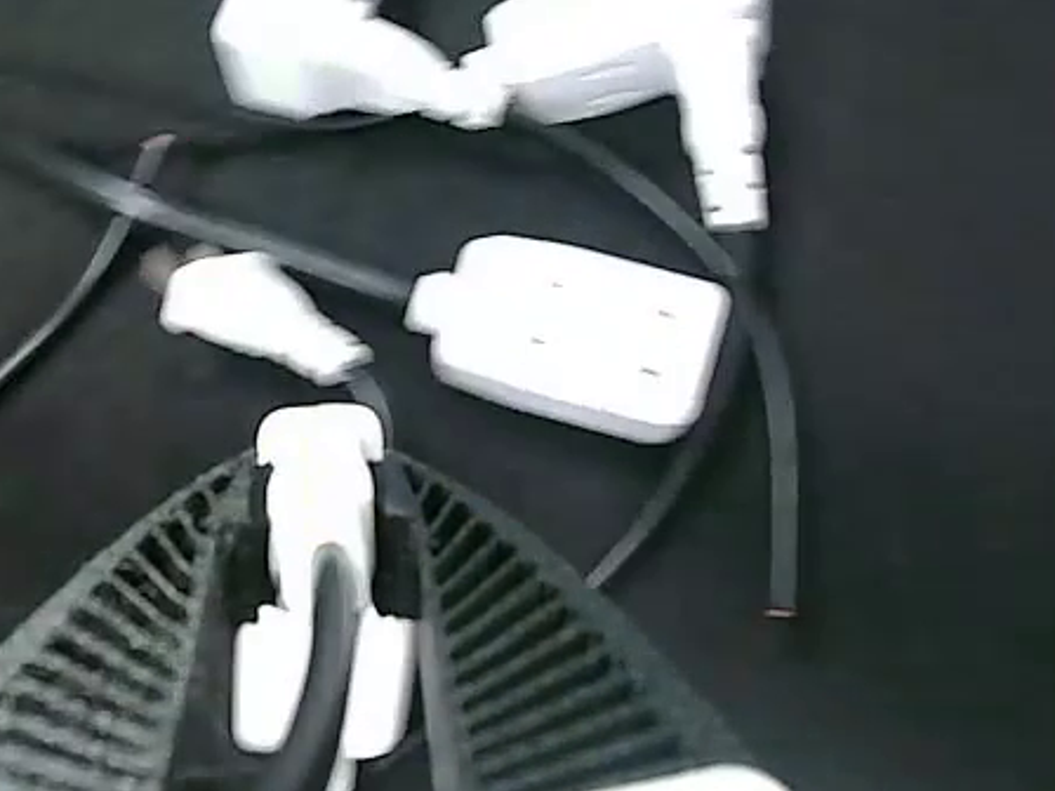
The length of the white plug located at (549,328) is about 5.9 cm.
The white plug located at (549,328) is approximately 3.3 cm in width.
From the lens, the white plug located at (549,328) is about 19.8 cm away.
